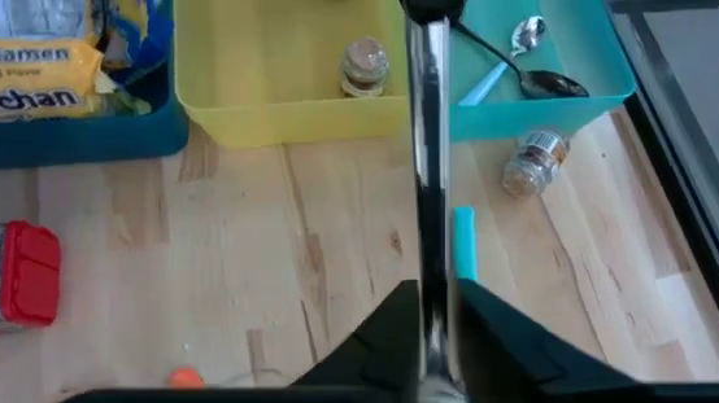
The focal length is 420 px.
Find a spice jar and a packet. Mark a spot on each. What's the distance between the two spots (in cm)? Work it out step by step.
Spice jar: at (364, 69), depth ≈ 33.3 cm
Packet: at (44, 70), depth ≈ 24.1 cm
Difference in the image plane ≈ 18.0 cm
Depth difference = 33.3 − 24.1 = 9.2 cm
Distance = √(difference in the image plane² + depth difference²) = √(18.0² + 9.2²) = 20.2 cm
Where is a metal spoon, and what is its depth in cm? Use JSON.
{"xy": [528, 31], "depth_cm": 43.5}
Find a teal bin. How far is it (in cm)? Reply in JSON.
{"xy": [580, 52], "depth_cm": 43.3}
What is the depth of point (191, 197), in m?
0.335
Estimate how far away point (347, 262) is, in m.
0.340
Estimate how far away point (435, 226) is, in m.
0.090
